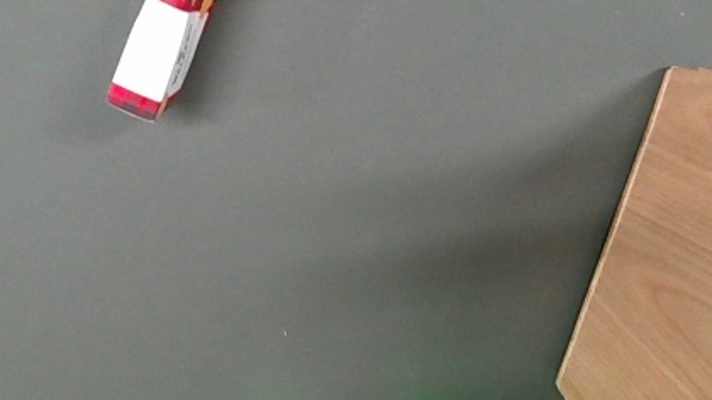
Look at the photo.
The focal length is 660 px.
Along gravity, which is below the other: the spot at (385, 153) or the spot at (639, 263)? It's the spot at (385, 153).
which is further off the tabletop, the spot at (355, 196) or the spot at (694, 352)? It's the spot at (694, 352).
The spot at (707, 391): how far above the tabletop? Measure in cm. It's 20.3 cm up.
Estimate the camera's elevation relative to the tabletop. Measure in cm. The camera is at 61.8 cm.
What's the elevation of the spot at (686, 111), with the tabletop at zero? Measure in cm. Its height is 5.0 cm.
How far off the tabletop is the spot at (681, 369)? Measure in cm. It's 17.1 cm up.
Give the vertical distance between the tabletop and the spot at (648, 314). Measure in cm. It's 10.7 cm up.
